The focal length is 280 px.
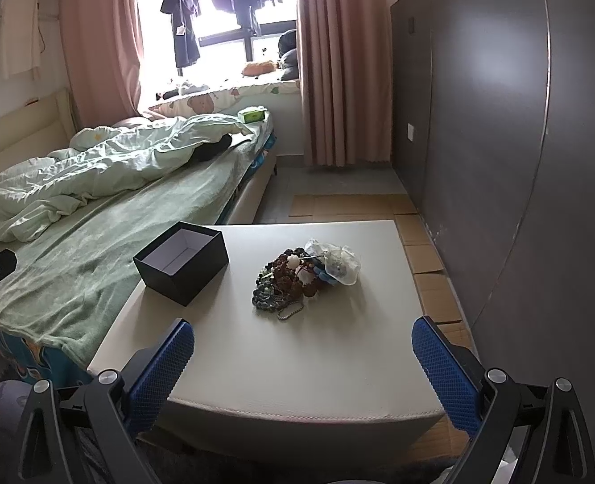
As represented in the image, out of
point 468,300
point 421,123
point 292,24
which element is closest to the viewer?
point 468,300

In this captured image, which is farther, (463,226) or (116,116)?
(116,116)

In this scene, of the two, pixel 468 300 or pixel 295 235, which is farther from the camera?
pixel 468 300

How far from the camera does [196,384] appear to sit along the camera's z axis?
10.41 inches

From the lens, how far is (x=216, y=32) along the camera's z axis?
6.855 feet

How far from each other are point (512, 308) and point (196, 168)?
1.05 metres

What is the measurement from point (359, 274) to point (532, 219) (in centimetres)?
45.2

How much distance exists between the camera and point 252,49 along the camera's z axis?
7.332 feet

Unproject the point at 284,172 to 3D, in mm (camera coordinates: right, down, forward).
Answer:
(-95, -502, 1929)

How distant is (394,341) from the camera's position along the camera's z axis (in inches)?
11.38

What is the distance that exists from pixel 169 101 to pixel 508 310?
233.4 cm

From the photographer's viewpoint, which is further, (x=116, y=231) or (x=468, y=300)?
(x=468, y=300)

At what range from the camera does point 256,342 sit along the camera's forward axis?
0.31 meters

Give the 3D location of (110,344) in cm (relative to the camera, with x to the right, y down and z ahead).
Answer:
(-26.8, 14.6, 30.5)

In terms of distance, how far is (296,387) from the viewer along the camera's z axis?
257mm

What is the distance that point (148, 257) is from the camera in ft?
1.31

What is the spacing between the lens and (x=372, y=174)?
1792 mm

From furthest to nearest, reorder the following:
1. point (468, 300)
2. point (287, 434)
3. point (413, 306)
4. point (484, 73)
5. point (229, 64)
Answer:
point (229, 64) > point (468, 300) > point (484, 73) > point (413, 306) > point (287, 434)

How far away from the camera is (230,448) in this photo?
0.39 metres

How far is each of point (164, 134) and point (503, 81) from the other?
1446mm

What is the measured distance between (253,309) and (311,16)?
1680 mm

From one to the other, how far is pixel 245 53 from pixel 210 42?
0.42m

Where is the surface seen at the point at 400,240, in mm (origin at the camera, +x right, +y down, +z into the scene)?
(175, -2, 444)
